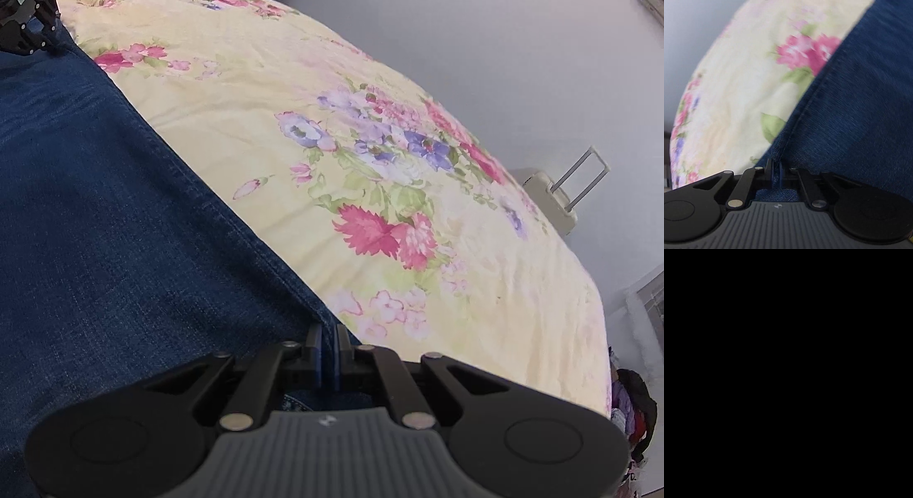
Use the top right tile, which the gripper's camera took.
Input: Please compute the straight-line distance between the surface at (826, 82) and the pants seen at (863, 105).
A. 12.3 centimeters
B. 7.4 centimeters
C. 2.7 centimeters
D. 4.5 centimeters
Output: D
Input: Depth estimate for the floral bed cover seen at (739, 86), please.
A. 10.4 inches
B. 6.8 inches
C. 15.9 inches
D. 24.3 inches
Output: A
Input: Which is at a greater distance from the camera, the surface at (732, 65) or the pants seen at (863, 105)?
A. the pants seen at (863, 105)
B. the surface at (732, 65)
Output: B
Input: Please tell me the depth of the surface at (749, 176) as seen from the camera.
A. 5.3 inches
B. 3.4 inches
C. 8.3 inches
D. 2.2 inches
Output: B
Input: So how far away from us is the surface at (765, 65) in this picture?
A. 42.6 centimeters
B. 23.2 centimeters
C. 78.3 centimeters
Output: B
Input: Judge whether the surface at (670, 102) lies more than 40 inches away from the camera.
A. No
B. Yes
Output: B
